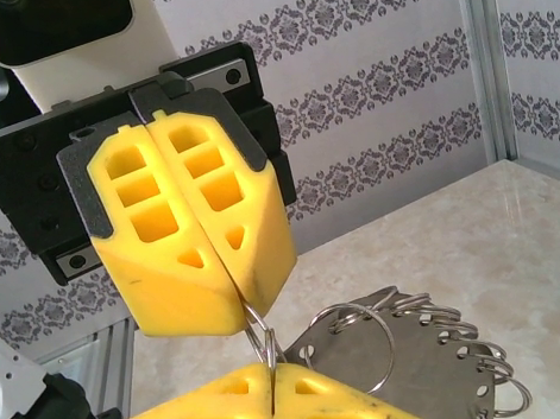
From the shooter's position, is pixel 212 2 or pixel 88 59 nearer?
pixel 88 59

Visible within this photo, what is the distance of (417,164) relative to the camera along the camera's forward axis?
850 mm

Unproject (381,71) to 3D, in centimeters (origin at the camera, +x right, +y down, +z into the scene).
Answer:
(16.5, -22.6, 76.9)

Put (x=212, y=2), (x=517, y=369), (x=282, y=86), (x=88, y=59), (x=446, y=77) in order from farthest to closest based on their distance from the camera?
(x=446, y=77) > (x=282, y=86) > (x=212, y=2) > (x=517, y=369) > (x=88, y=59)

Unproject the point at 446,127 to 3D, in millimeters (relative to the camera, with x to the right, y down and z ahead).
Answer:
(296, -146, 837)

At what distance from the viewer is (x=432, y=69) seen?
79.0 cm

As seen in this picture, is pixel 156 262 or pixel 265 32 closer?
pixel 156 262

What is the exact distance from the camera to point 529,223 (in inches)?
25.71

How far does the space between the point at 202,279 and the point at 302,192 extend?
28.06 inches

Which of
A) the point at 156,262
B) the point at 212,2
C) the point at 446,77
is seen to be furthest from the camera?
the point at 446,77

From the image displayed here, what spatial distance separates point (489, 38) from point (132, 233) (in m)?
0.809

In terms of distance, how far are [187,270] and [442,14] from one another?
2.570 ft

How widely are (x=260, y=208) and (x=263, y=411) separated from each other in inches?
2.21

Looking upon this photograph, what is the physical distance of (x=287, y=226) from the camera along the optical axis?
13.1cm

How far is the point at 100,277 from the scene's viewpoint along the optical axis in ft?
2.548

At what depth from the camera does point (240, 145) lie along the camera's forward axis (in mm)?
132

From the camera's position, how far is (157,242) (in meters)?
0.112

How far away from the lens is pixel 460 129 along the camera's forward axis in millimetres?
846

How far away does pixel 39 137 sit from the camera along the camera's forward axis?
145mm

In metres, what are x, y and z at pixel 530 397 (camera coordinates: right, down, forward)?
(0.233, 0.174, 0.433)

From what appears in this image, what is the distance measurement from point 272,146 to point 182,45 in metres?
0.551

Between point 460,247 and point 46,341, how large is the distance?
0.691 m

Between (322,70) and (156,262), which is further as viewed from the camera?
(322,70)
